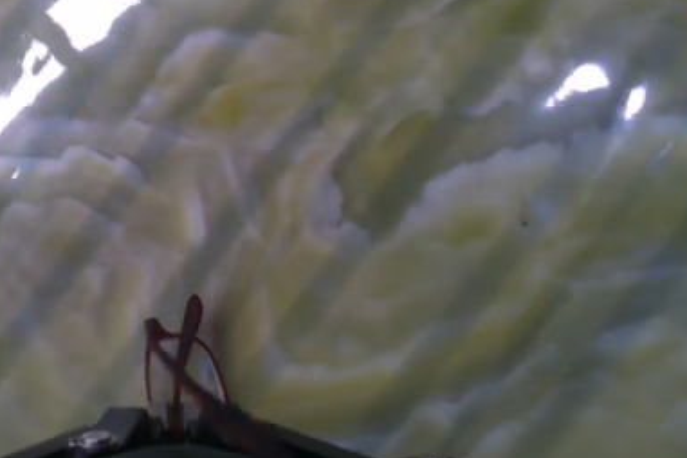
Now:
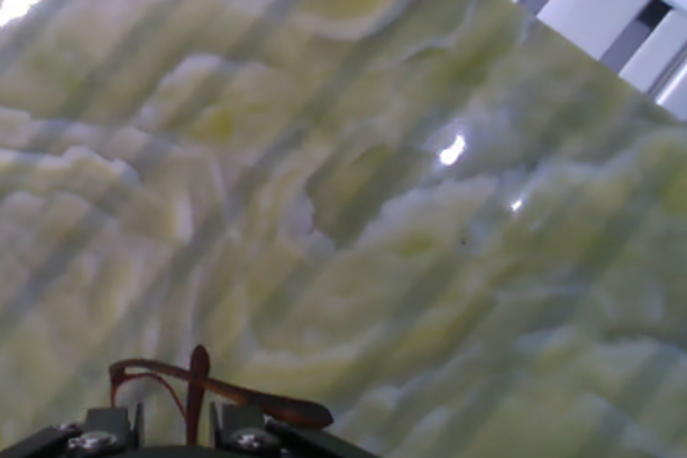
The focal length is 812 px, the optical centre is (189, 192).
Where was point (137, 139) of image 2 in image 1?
[139, 132]
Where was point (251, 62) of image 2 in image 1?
[261, 31]
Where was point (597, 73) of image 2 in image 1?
[683, 1]
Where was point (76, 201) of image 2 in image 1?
[77, 206]
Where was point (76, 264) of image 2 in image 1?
[81, 277]
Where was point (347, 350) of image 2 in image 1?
[390, 360]
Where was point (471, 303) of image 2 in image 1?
[538, 297]
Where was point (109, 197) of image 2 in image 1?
[111, 200]
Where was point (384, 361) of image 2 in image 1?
[436, 371]
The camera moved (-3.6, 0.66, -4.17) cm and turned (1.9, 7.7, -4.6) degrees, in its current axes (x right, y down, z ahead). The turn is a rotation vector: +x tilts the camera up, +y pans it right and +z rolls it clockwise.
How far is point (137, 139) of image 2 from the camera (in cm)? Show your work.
In image 1: (139, 132)
Lens distortion: small
With the camera's turn undone = (139, 132) rotated by (-1.9, -7.7, 4.6) degrees = (32, 150)
Disparity in x = 32 - 137 = -105 px
Pixels from centre = 32 - 189 = -157 px
Depth = (focal length * move right - pixels from centre * move ahead) / disparity = (812 * (-3.6) - (-157) * (-4.17)) / (-105) = (-2923.2 - 654.69) / (-105) = -3577.89 / (-105) = 34.1 cm
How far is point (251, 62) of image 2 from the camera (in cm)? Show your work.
In image 1: (261, 31)
Lens distortion: small
With the camera's turn undone = (261, 31) rotated by (-1.9, -7.7, 4.6) degrees = (163, 61)
Disparity in x = 163 - 251 = -88 px
Pixels from centre = 163 - 189 = -26 px
Depth = (focal length * move right - pixels from centre * move ahead) / disparity = (812 * (-3.6) - (-26) * (-4.17)) / (-88) = (-2923.2 - 108.42) / (-88) = -3031.62 / (-88) = 34.5 cm
